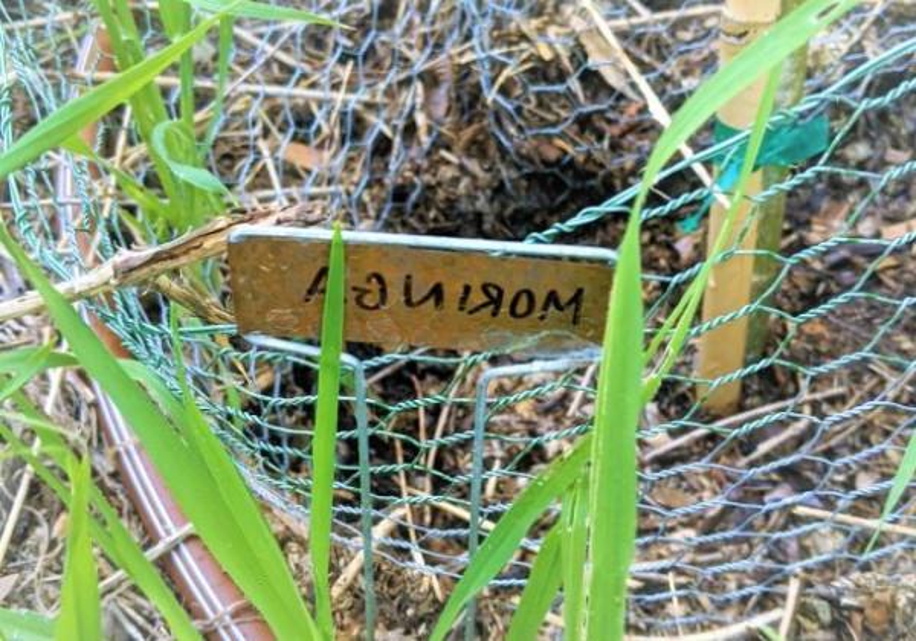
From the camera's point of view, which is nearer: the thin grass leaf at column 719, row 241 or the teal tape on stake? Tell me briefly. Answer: The thin grass leaf is closer.
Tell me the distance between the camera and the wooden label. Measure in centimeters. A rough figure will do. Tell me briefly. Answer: I'd estimate 41cm.
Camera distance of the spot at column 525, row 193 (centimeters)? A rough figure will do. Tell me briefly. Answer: The spot at column 525, row 193 sits about 68cm away.
